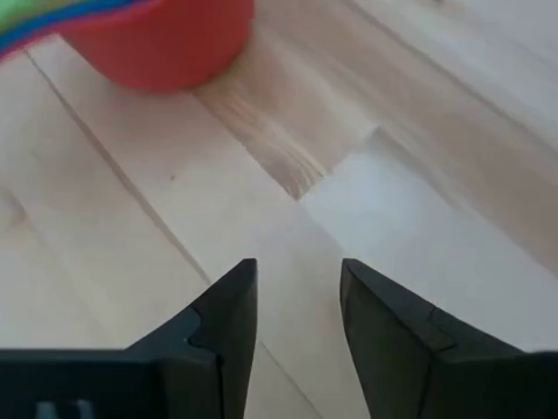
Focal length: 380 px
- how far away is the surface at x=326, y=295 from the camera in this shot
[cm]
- ~13.3 cm.
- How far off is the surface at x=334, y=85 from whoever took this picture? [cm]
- ~15.5 cm.
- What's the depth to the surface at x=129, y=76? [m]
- ~0.145 m.
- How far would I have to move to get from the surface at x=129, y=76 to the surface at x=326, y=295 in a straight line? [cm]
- ~11.2 cm.
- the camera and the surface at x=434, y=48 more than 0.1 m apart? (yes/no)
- Yes.
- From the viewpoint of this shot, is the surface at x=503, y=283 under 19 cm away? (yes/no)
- Yes.
